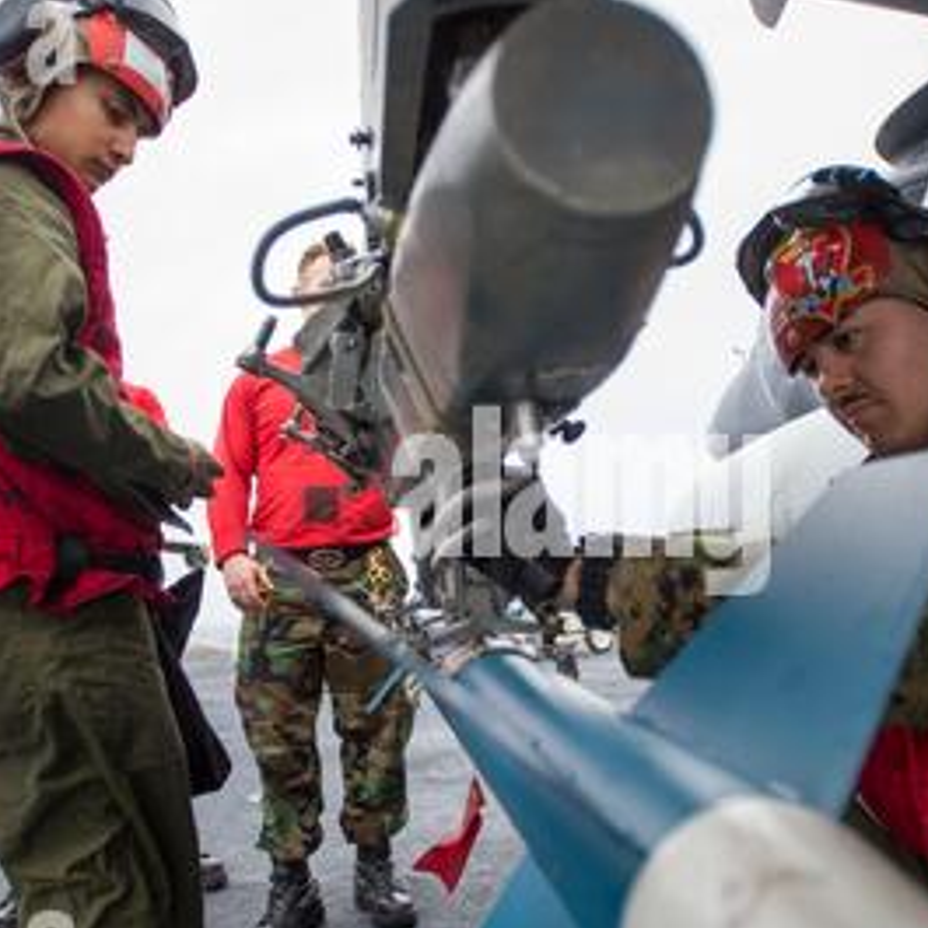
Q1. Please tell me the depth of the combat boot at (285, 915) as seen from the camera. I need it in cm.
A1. 260.9

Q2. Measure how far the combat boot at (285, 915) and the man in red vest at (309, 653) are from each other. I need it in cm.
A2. 65.8

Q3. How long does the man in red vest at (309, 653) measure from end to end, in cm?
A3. 172.8

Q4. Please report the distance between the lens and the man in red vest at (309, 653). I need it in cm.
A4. 289.5

